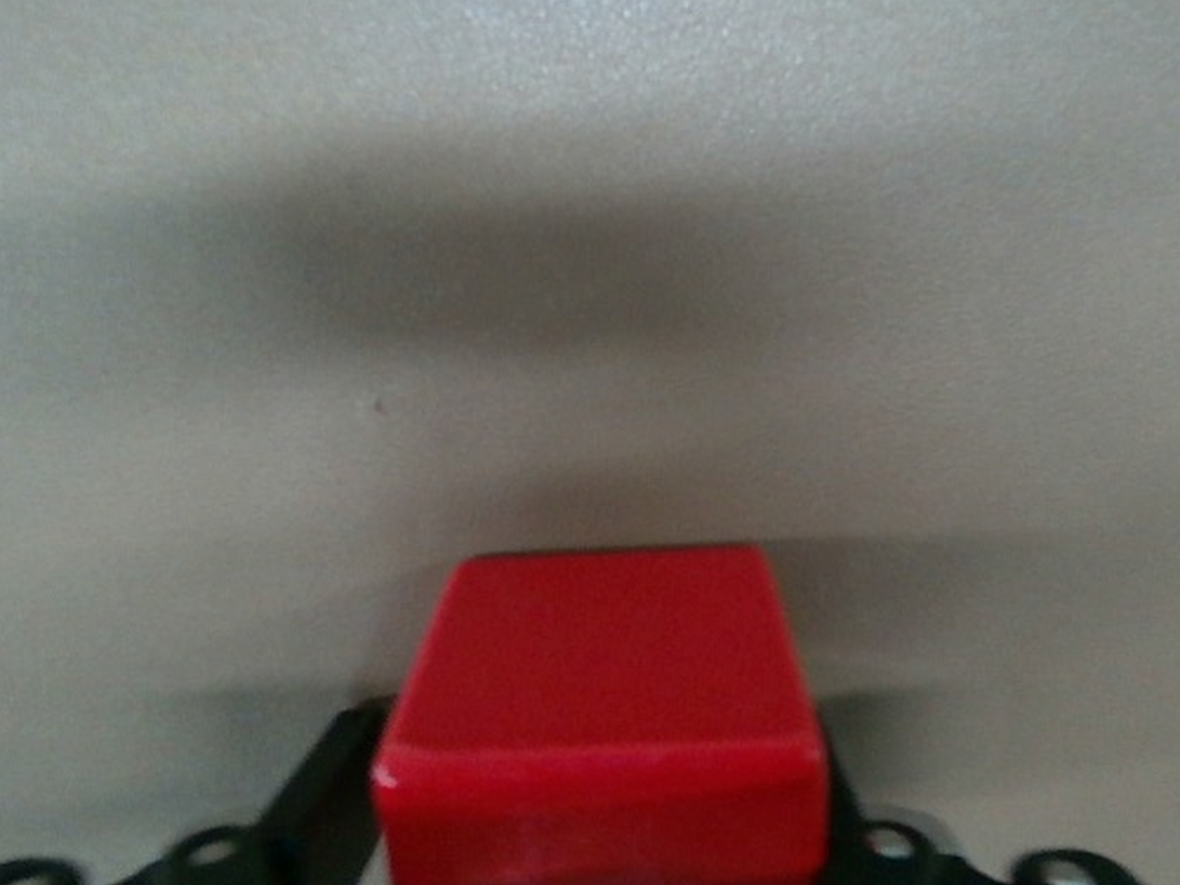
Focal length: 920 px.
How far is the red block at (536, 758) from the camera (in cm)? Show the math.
Real size ≈ 5.4 cm
Edges: (374, 765), (824, 748)
Size in pixels = sqrt((824 - 374)^2 + (765 - 748)^2) = 450 px
Depth = focal length * real size / size in pixels = 920 * 5.4 / 450 = 11.0 cm
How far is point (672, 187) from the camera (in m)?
0.130
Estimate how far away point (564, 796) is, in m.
0.105
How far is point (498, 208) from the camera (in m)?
0.130
